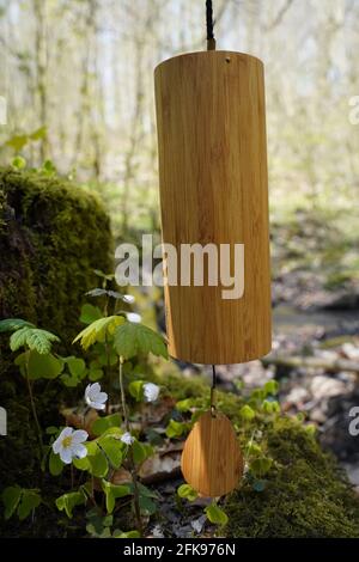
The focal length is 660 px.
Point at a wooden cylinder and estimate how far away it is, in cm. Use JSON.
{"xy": [214, 200], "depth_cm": 38.3}
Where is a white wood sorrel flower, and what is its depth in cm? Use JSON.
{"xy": [71, 444], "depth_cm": 35.6}
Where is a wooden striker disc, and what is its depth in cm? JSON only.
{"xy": [212, 456], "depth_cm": 39.6}
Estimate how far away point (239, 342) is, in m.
0.39
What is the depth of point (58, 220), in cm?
48.7
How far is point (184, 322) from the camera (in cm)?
39.4
